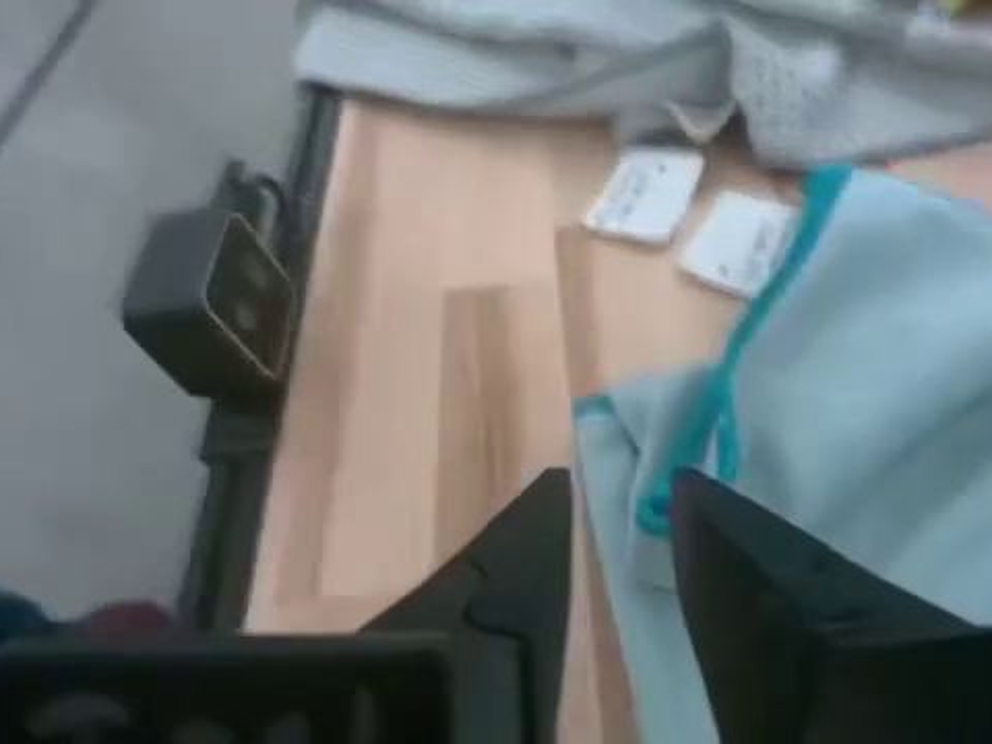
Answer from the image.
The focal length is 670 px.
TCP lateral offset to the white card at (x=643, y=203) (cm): right by 2.3
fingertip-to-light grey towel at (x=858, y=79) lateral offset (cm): right by 11.4
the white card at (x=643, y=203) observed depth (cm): 26.5
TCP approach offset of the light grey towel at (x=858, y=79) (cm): 20.8
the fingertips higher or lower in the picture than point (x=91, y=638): higher
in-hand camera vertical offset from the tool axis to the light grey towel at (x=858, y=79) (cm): up by 7.3
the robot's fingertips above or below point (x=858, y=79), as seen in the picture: below
